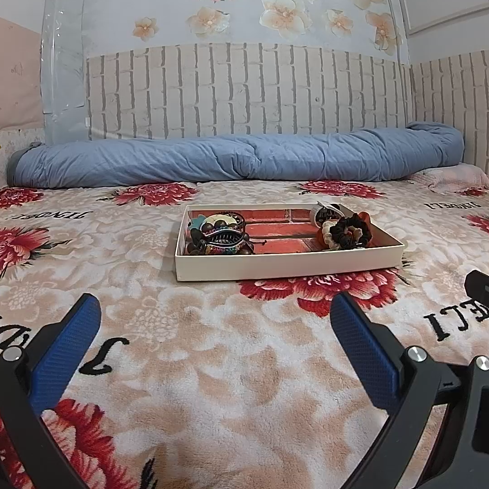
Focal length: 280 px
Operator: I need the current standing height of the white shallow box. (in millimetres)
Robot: 31 mm.
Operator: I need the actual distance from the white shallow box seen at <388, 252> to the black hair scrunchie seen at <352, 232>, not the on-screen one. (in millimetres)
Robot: 64 mm.
